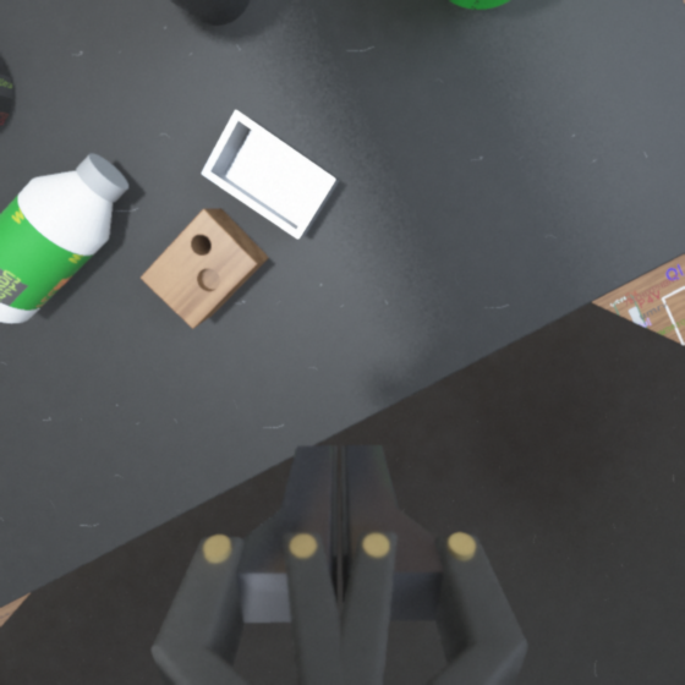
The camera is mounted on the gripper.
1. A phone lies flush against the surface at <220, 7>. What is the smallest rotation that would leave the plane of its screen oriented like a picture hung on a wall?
6°.
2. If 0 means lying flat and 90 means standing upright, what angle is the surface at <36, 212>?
8°.
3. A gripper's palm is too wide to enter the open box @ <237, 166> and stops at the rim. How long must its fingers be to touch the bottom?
3.0 cm.
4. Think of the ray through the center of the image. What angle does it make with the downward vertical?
16°.
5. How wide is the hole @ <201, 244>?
1.4 cm.
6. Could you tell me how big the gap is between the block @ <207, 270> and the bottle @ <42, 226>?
3.7 cm.
